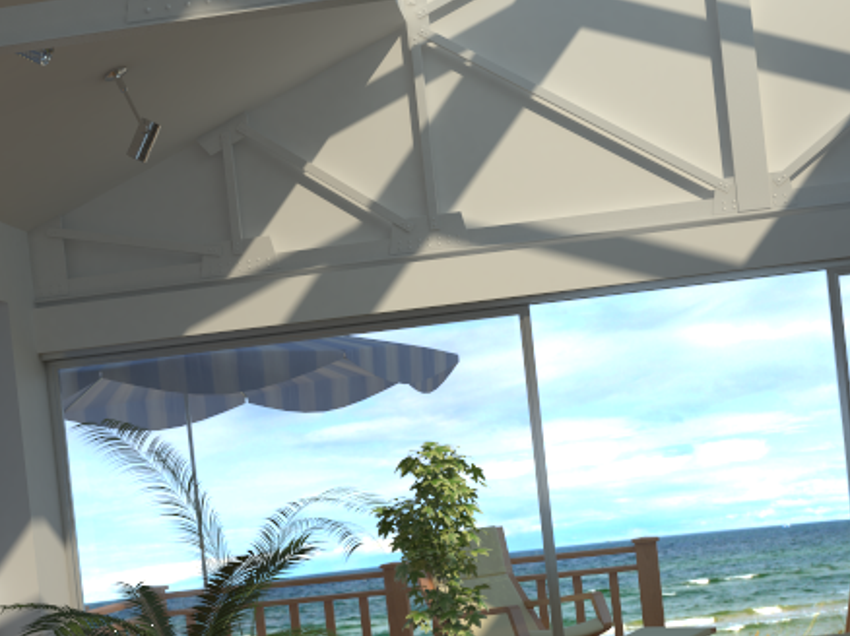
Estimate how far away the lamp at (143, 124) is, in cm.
641.2
